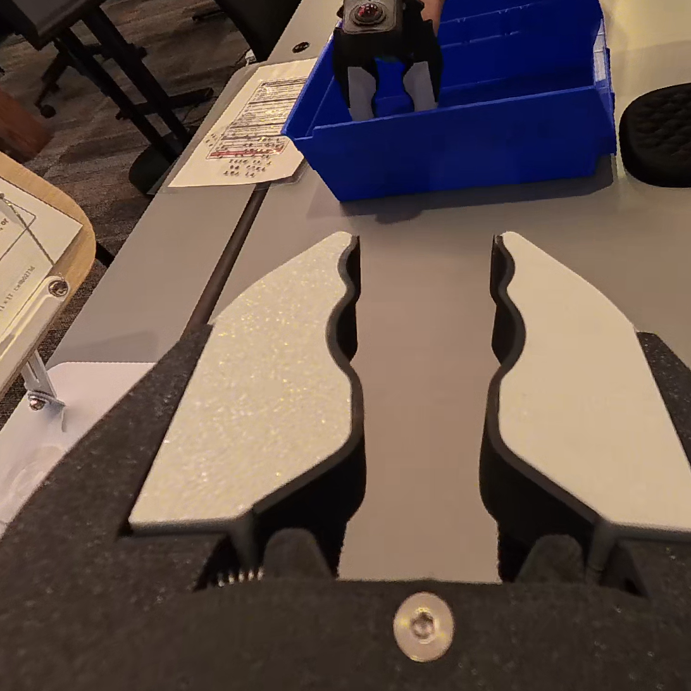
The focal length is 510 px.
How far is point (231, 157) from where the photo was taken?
675mm

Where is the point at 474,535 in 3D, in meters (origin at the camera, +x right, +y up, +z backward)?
(0.083, -0.112, -0.320)

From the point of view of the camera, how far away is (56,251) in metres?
0.400

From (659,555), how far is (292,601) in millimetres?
42

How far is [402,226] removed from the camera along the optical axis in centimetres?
48.3

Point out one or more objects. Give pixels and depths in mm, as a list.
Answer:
- grey table (678, 287): 335 mm
- printed sheet (257, 130): 688 mm

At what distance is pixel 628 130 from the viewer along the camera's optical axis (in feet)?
1.328

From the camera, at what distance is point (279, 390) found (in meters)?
0.085

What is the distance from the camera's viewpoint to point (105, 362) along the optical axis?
0.543m

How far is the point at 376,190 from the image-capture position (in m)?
0.504

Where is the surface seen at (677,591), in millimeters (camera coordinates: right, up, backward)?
(37, -27, -55)

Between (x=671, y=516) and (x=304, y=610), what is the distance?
0.147 ft

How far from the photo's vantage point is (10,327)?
1.215 ft

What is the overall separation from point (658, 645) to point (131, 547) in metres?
0.058
